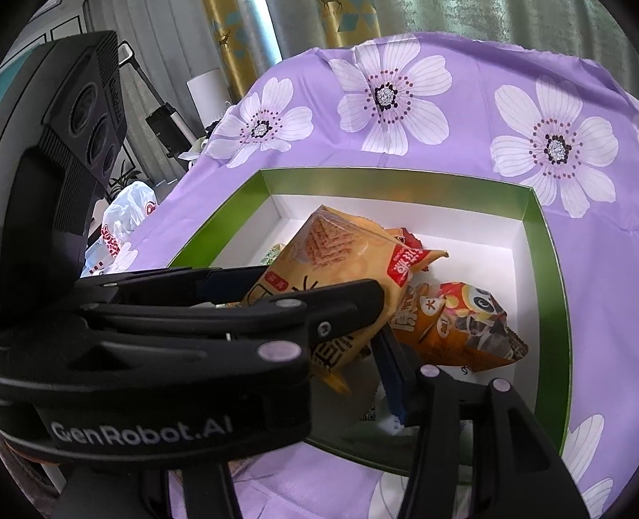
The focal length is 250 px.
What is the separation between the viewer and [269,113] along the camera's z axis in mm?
495

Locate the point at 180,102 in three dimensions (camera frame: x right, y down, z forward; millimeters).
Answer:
(-832, -937, 1118)

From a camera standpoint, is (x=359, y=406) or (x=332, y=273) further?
(x=359, y=406)

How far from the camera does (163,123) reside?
0.952 meters

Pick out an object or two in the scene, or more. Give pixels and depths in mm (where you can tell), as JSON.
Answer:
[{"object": "white plastic bag", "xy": [128, 219], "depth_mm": 617}, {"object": "orange packet", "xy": [341, 253], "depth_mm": 115}, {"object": "panda packet", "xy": [463, 323], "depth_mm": 117}, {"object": "box", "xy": [545, 277]}]

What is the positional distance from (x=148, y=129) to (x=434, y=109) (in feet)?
6.636

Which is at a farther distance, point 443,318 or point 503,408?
point 443,318

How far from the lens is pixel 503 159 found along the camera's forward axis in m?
0.280

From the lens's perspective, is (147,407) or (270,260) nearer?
(147,407)

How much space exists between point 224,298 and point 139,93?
2032mm

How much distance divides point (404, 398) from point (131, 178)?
8.383 feet

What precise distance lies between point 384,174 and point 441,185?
50 mm

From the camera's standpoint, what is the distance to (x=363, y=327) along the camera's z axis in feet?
0.304

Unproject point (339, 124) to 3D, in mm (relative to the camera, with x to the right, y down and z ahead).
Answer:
(38, -263, 438)

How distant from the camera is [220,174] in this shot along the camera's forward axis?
444mm

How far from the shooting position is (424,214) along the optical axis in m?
0.214

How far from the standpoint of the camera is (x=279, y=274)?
0.124 metres

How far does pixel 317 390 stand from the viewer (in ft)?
0.518
